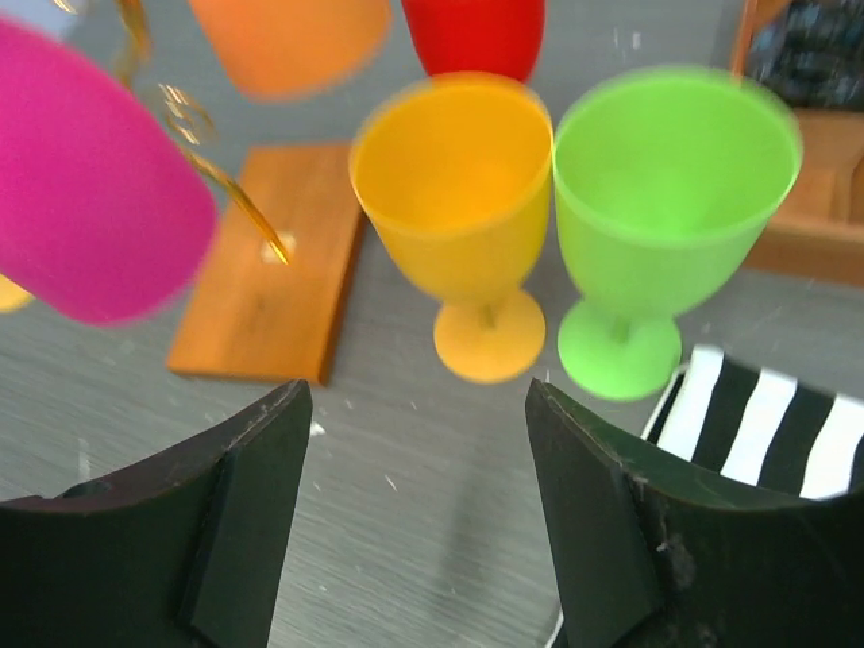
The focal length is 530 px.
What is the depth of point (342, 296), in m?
0.380
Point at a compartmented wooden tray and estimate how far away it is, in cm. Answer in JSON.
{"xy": [814, 236], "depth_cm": 29.7}
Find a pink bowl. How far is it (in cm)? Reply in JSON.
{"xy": [110, 216], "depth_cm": 17.9}
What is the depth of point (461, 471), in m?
0.319
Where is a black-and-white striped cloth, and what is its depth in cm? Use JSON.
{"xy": [753, 425], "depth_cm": 28.1}
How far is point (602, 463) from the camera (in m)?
0.087
